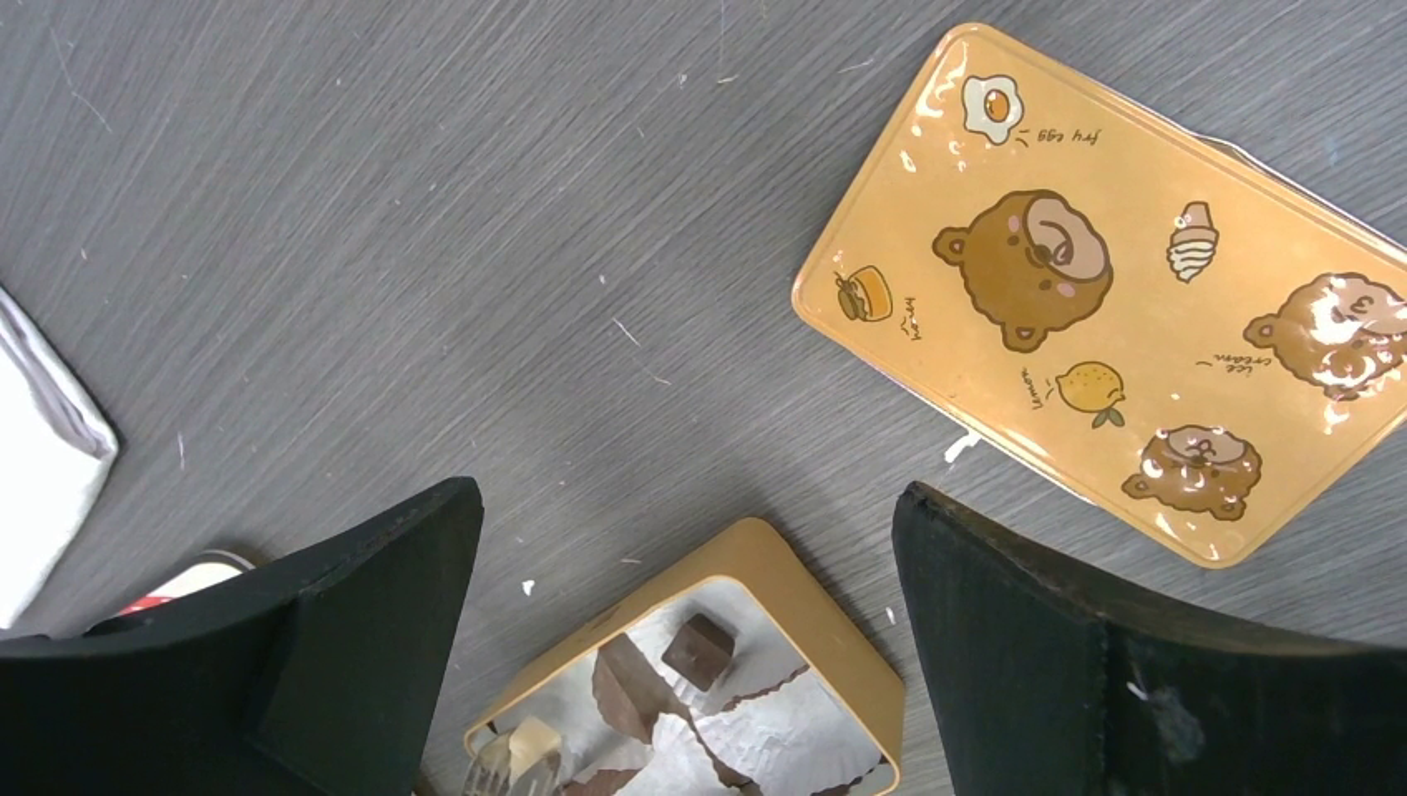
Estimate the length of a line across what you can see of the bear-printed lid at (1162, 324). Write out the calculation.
Real size: about 18.9 cm
Opposite edges: (871, 152), (1372, 449)
Size in pixels = sqrt((1372 - 871)^2 + (449 - 152)^2) = 582 px
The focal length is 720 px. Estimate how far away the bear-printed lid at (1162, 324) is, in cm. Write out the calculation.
Depth = focal length * real size / size in pixels = 720 * 18.9 / 582 = 23.4 cm
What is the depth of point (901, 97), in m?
0.253
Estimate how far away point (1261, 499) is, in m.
0.244
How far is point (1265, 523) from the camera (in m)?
0.246
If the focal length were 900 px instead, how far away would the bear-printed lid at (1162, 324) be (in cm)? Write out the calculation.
Depth = focal length * real size / size in pixels = 900 * 18.9 / 582 = 29.2 cm
